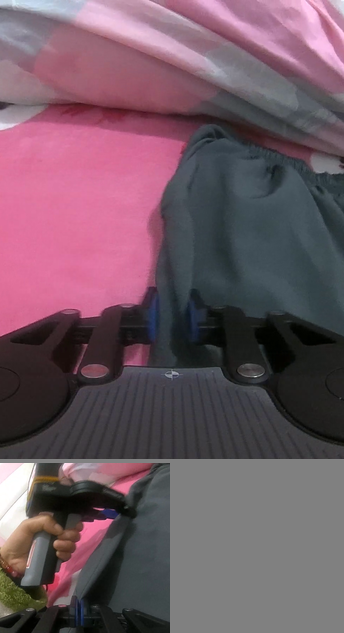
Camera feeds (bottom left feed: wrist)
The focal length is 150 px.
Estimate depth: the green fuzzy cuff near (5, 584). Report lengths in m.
0.173 m.
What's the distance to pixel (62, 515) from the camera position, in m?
0.198 m.
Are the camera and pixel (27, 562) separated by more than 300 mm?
No.
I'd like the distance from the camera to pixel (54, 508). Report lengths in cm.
19.2 cm.
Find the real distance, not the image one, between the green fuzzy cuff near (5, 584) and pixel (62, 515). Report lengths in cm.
12.1 cm.
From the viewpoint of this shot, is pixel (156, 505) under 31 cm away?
Yes.
